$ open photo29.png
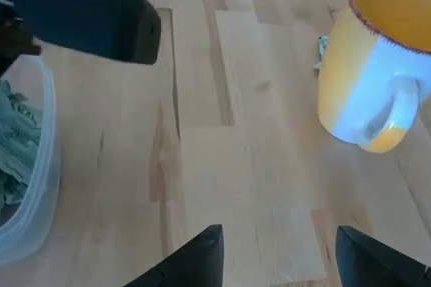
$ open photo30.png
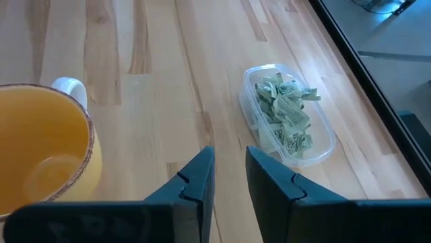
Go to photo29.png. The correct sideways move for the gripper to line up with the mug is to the right.
